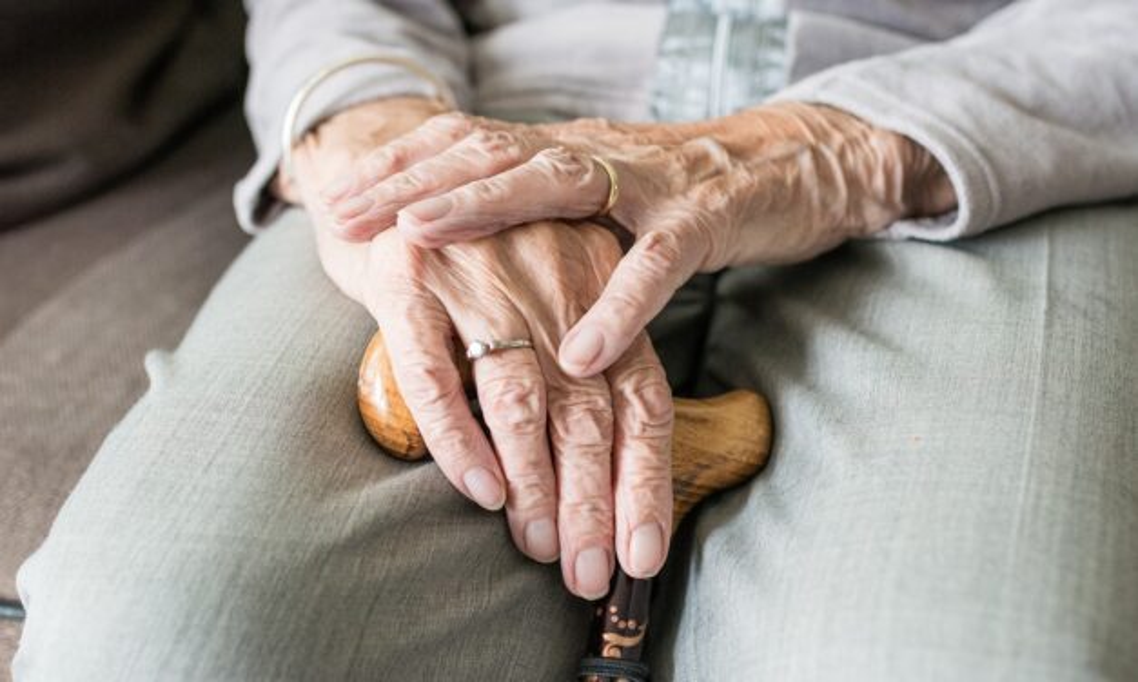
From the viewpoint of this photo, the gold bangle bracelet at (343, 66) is 55.7 cm away.
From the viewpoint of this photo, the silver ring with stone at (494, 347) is 44.6 cm away.
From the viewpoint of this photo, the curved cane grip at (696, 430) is 47.0 cm away.
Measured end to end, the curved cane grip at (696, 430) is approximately 12.4 cm.
